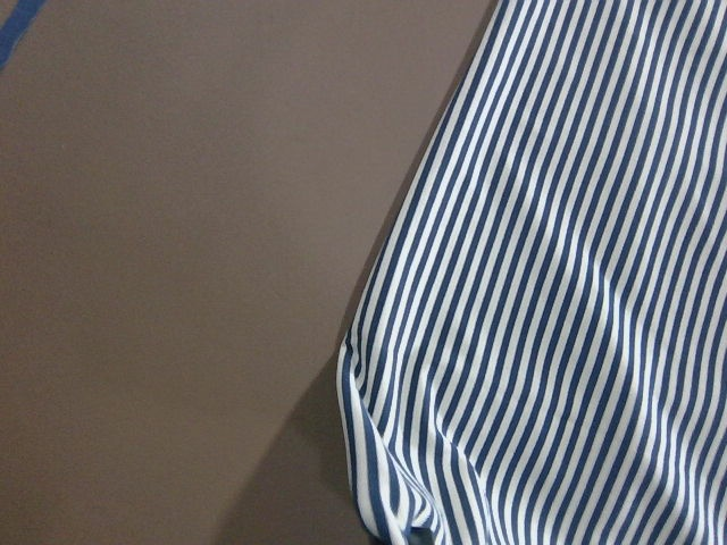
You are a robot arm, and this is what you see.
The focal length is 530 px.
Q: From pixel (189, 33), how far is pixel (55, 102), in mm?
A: That's roughly 63 mm.
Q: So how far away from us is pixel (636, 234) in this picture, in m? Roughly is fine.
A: Its depth is about 0.24 m.
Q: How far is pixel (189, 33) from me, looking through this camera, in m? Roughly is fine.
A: Its depth is about 0.23 m.
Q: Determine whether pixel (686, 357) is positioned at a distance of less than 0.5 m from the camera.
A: Yes.
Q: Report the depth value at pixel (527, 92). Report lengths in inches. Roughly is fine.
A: Depth: 9 in.
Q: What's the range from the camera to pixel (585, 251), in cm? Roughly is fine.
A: Estimated at 23 cm.
